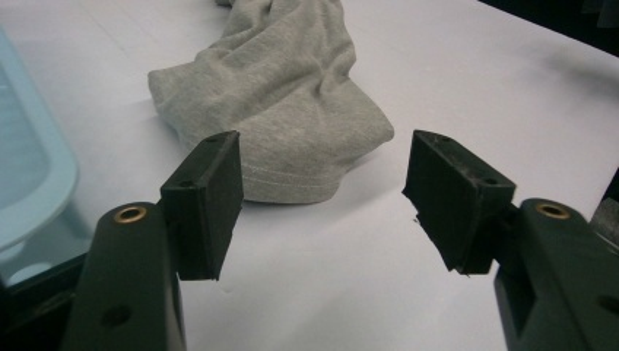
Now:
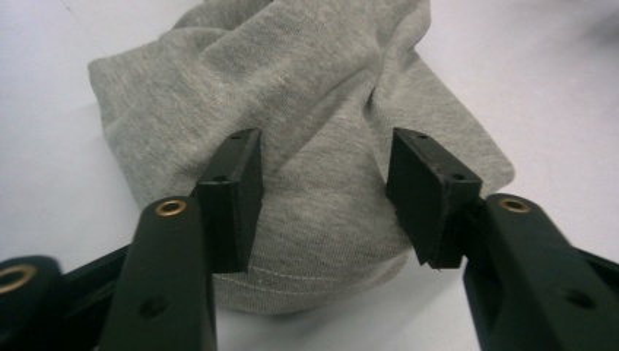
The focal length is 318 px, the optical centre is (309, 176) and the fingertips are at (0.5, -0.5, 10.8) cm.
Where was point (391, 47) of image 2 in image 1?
[330, 68]
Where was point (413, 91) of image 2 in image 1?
[345, 92]
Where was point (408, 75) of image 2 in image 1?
[342, 85]
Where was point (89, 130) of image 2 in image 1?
[140, 115]
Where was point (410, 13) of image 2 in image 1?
[342, 53]
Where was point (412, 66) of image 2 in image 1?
[345, 82]
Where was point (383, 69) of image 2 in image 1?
[324, 77]
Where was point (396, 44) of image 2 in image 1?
[333, 66]
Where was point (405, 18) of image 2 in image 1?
[338, 55]
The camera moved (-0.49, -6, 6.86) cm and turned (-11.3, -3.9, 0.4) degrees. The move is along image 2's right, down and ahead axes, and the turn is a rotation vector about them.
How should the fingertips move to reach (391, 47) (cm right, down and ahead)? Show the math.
Same point in image 1: (330, 68)
Lens distortion: small
Without the rotation = (330, 68) rotated by (11.3, 3.9, -0.4) degrees = (354, -9)
Disparity in y = -9 - 47 = -56 px
Pixels from centre = -9 - 176 = -185 px
Depth = (focal length * move down - pixels from centre * move ahead) / disparity = (318 * (-6) - (-185) * 6.86) / (-56) = (-1908 - (-1269.1)) / (-56) = -638.9 / (-56) = 11.4 cm
Right of the camera = (x - centre x) * depth / focal length = (391 - 309) * 11.4 / 318 = 2.9 cm
Down from the camera = (y - centre y) * depth / focal length = (47 - 176) * 11.4 / 318 = -4.6 cm
From the fingertips = (right, down, depth) - fingertips = (2.9, -4.6, 11.4) - (0.5, -0.5, 10.8) = (2.4, -4.1, 0.6) cm
Would the fingertips close on that exact spot? no
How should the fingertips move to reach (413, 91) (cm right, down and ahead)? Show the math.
Same point in image 1: (345, 92)
Lens distortion: small
Without the rotation = (345, 92) rotated by (11.3, 3.9, -0.4) degrees = (370, 19)
Disparity in y = 19 - 91 = -72 px
Pixels from centre = 19 - 176 = -157 px
Depth = (focal length * move down - pixels from centre * move ahead) / disparity = (318 * (-6) - (-157) * 6.86) / (-72) = (-1908 - (-1077.02)) / (-72) = -830.98 / (-72) = 11.5 cm
Right of the camera = (x - centre x) * depth / focal length = (413 - 309) * 11.5 / 318 = 3.8 cm
Down from the camera = (y - centre y) * depth / focal length = (91 - 176) * 11.5 / 318 = -3.1 cm
From the fingertips = (right, down, depth) - fingertips = (3.8, -3.1, 11.5) - (0.5, -0.5, 10.8) = (3.3, -2.6, 0.7) cm
Would the fingertips close on that exact spot? no
